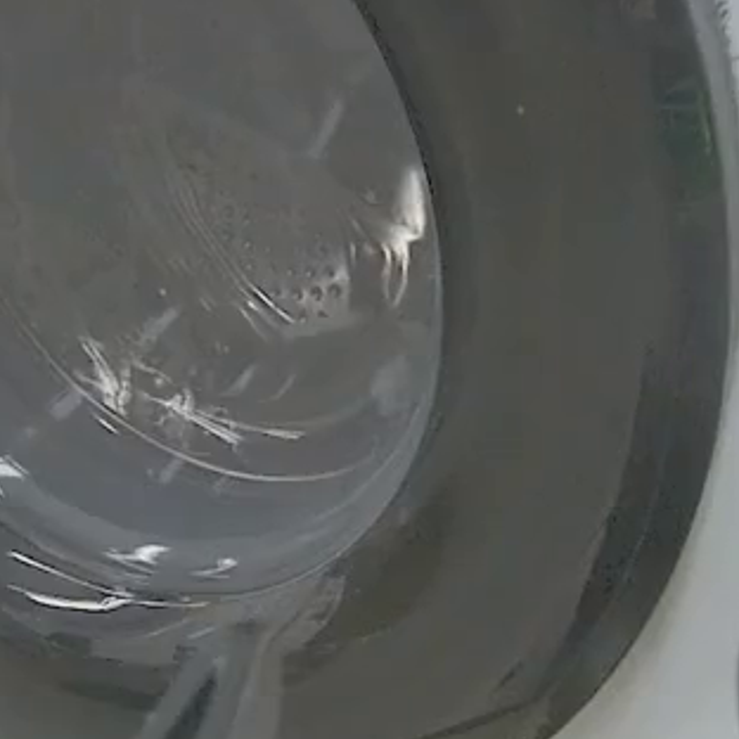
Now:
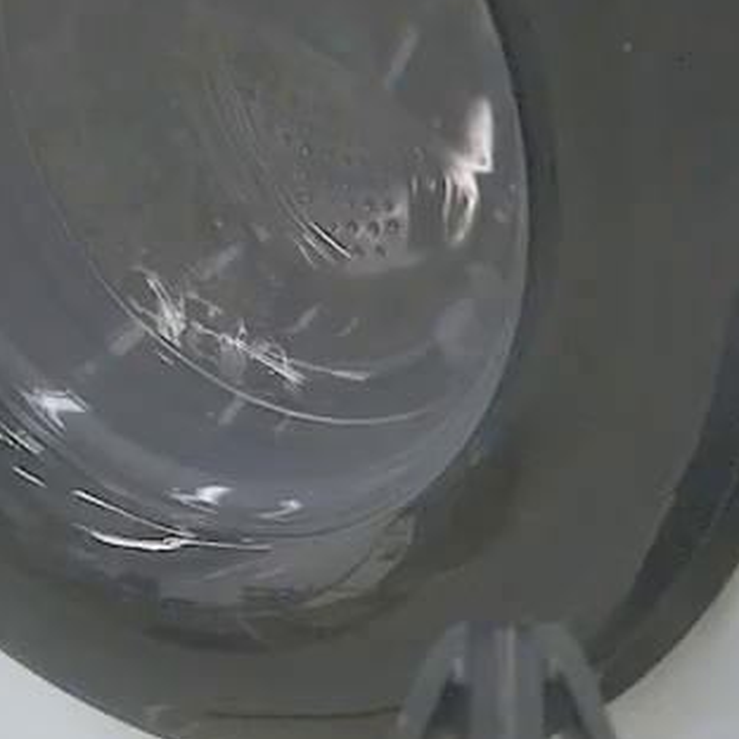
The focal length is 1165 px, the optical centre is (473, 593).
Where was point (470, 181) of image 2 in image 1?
[403, 247]
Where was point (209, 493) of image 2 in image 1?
[147, 553]
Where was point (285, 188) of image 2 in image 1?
[213, 255]
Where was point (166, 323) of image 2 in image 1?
[108, 390]
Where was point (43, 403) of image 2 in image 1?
out of view
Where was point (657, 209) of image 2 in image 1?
[560, 260]
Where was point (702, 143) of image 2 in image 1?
[597, 196]
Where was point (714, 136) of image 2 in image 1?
[608, 189]
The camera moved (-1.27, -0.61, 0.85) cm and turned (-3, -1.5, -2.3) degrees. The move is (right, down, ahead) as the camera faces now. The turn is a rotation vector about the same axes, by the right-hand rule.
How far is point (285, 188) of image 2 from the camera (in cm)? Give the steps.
Same point in image 1: (213, 255)
Lens distortion: small
Corrected for the turn = (213, 255) rotated by (3, 1.5, 2.3) degrees = (256, 180)
Shift in x = 256 - 285 = -29 px
Pixels from centre = 256 - 473 = -217 px
Depth = (focal length * move right - pixels from centre * move ahead) / shift = (1165 * (-1.27) - (-217) * 0.85) / (-29) = (-1479.55 - (-184.45)) / (-29) = -1295.1 / (-29) = 44.7 cm
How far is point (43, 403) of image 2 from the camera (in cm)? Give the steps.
Same point in image 1: out of view, so can't triangulate
Depth ~ 53.1 cm
